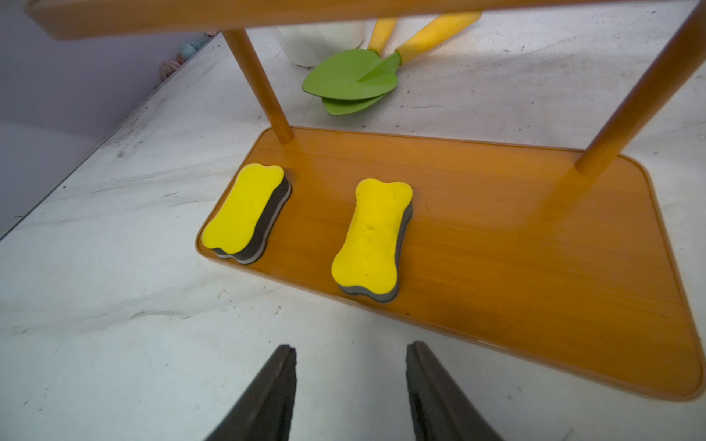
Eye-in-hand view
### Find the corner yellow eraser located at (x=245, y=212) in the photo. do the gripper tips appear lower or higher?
lower

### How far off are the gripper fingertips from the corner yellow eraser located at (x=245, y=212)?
about 12.3 centimetres

